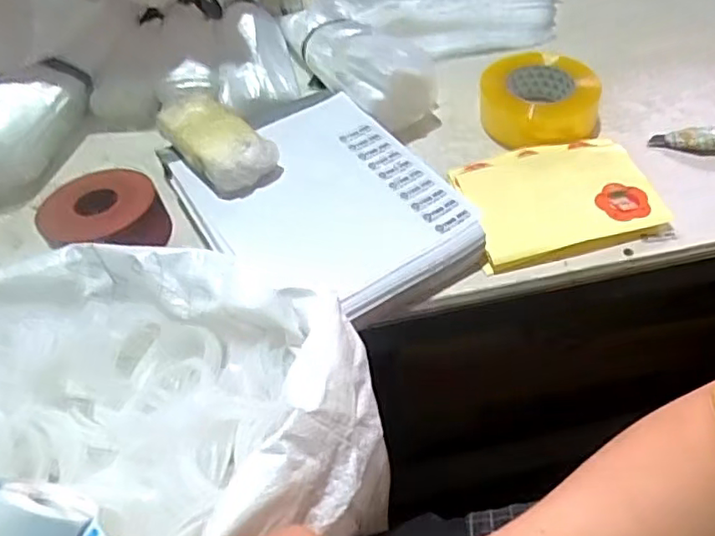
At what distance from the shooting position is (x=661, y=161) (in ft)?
2.026

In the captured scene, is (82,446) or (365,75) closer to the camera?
(82,446)

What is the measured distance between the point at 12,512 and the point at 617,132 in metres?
0.625

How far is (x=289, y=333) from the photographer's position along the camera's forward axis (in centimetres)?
44.0

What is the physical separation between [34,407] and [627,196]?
0.515 metres

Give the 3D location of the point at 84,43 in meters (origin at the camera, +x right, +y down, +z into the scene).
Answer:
(-0.295, -0.252, 0.735)

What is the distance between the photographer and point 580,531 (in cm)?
29.8

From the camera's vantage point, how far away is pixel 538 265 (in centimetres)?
54.5

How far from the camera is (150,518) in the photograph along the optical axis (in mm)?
388

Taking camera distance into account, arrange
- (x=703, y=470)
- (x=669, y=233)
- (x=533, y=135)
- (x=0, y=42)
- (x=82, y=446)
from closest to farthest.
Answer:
(x=703, y=470)
(x=82, y=446)
(x=669, y=233)
(x=533, y=135)
(x=0, y=42)

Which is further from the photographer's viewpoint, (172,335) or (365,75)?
(365,75)

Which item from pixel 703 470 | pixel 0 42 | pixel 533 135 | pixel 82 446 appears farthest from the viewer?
pixel 0 42

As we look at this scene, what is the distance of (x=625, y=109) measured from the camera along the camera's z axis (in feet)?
2.217

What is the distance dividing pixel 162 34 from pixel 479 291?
21.83 inches

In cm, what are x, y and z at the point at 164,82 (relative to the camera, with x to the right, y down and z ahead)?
(-21.9, -22.0, 75.7)

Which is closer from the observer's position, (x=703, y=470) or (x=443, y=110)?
(x=703, y=470)

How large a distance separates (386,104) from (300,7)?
11.98 inches

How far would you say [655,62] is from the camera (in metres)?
0.736

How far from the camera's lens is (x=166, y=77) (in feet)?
2.476

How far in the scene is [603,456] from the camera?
33.7cm

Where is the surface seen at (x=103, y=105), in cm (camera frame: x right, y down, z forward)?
(-29.1, -19.5, 78.1)

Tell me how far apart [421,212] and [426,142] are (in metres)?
0.160

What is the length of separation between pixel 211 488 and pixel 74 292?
0.208 meters
